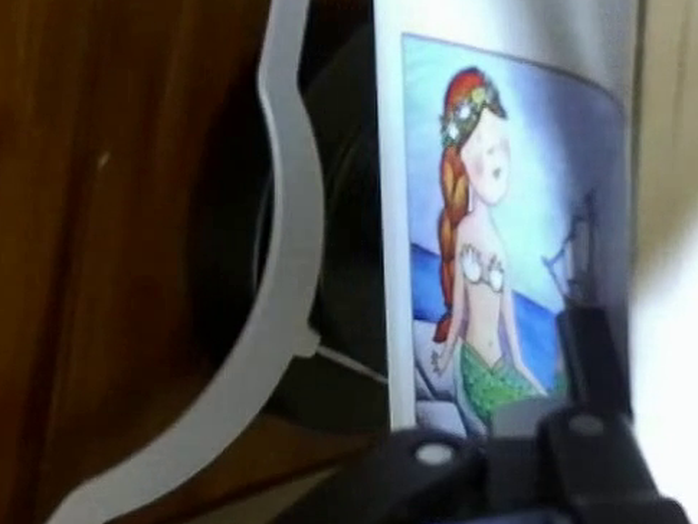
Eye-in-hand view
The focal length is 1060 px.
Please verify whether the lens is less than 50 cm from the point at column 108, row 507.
yes
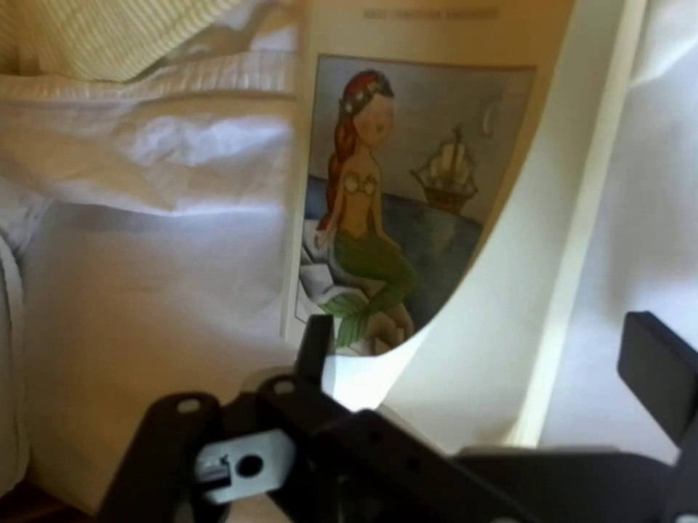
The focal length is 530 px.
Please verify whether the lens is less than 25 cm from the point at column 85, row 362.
no
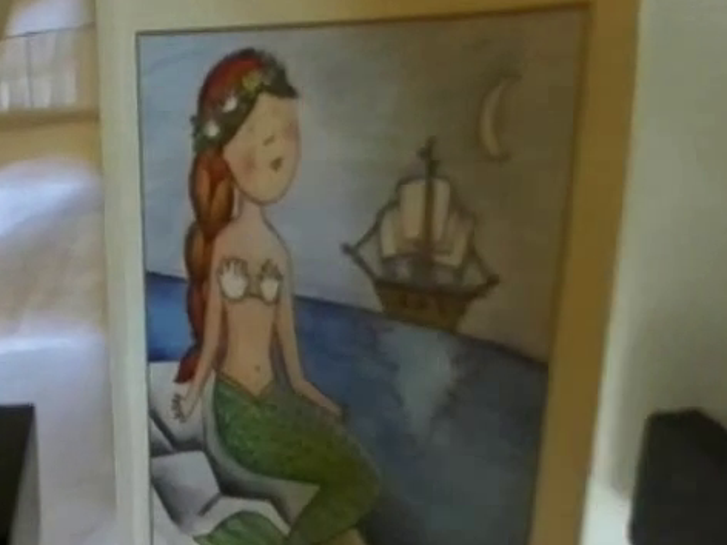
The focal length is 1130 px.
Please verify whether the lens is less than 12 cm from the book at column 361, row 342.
no
